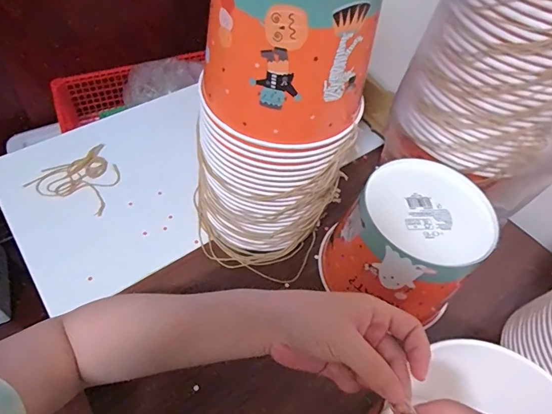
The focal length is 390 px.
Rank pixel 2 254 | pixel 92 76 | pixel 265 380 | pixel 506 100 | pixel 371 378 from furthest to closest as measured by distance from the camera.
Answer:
pixel 2 254
pixel 92 76
pixel 265 380
pixel 506 100
pixel 371 378

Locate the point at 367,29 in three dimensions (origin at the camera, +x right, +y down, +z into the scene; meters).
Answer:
(0.070, -0.137, 0.308)

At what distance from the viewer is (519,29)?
1.086 feet

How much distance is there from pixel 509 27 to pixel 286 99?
0.626 ft

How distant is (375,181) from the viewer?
417 mm

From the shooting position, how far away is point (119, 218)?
50.3cm

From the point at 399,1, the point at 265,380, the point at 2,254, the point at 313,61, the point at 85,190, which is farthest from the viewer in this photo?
the point at 2,254

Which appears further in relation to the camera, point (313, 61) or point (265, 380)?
point (265, 380)

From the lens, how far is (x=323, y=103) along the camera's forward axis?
33.4cm

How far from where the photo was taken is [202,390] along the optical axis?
397mm

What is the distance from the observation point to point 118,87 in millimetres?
1081

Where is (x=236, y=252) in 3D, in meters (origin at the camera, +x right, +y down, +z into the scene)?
(-0.051, 0.058, 0.495)

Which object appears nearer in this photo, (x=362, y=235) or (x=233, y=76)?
(x=233, y=76)

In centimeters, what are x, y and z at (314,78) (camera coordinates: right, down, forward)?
(3.0, -10.2, 31.2)

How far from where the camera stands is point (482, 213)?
418 mm

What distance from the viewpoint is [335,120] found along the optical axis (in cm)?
36.0

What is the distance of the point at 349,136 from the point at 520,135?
162mm

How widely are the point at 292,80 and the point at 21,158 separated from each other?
42.5cm

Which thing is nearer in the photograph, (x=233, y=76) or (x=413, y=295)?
(x=233, y=76)

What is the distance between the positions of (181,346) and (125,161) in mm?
336

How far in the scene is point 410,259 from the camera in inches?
14.60

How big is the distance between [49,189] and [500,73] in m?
0.53

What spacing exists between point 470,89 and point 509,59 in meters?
0.04
